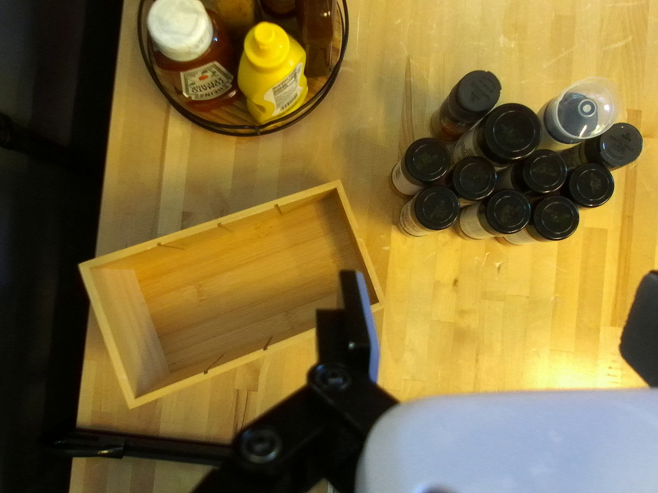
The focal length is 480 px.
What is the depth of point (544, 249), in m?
0.570
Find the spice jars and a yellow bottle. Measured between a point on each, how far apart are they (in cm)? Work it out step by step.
Spice jars: pixel (510, 133), depth: about 44.8 cm
Yellow bottle: pixel (272, 73), depth: about 43.6 cm
Offset across the image: about 22.8 cm
Depth offset = 44.8 - 43.6 = 1.2 cm
Distance = sqrt(offset across the image^2 + depth offset^2) = sqrt(22.8^2 + 1.2^2) = 22.8 cm
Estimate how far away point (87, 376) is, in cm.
58.1
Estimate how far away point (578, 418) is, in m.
0.076
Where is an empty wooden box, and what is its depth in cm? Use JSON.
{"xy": [211, 226], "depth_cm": 48.6}
